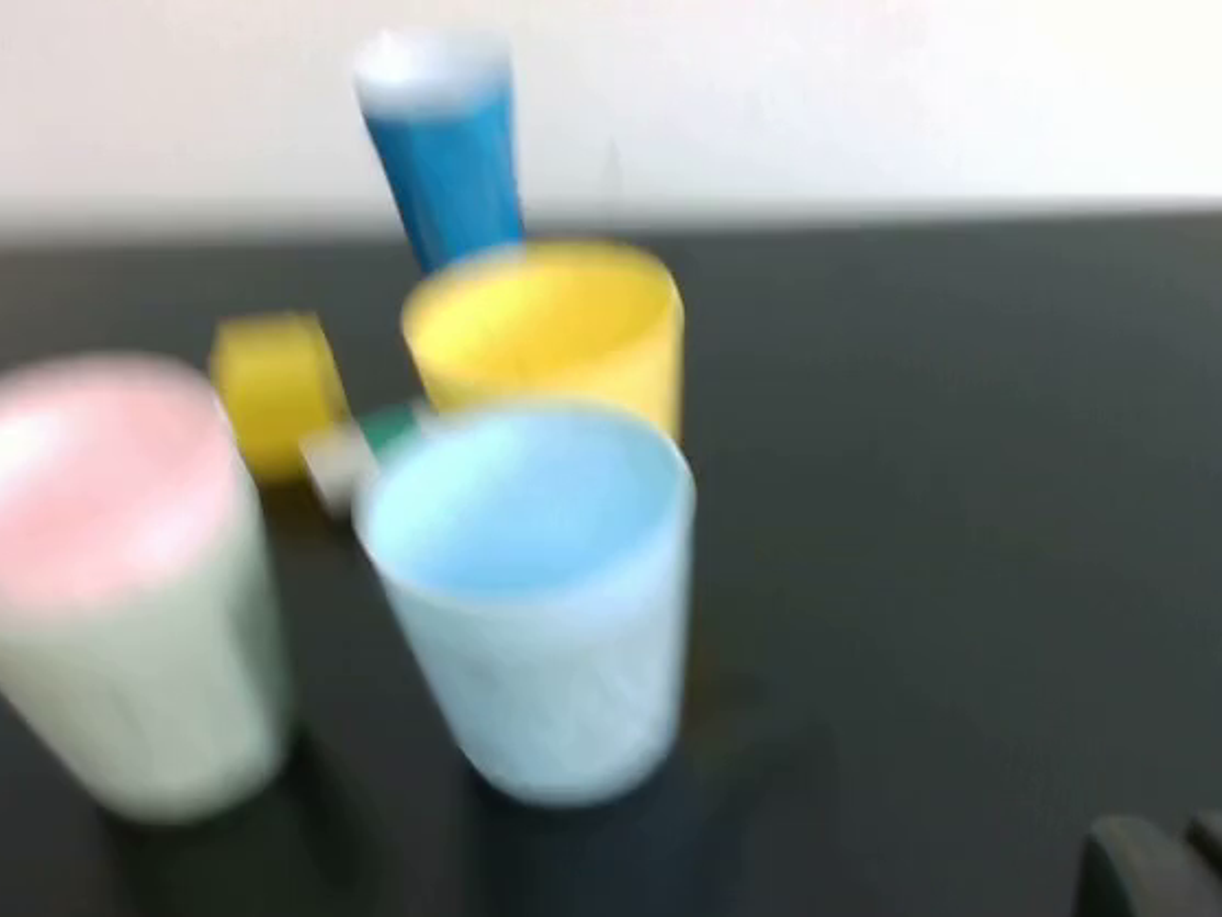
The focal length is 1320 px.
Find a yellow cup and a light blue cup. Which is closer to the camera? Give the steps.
Yellow cup: pixel (578, 319), depth ≈ 38.9 cm
Light blue cup: pixel (525, 531), depth ≈ 33.7 cm
Compare the depths: 33.7 < 38.9
Closer to the camera: light blue cup
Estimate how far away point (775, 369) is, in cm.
44.7
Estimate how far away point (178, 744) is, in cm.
31.0
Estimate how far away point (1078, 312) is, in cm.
45.5
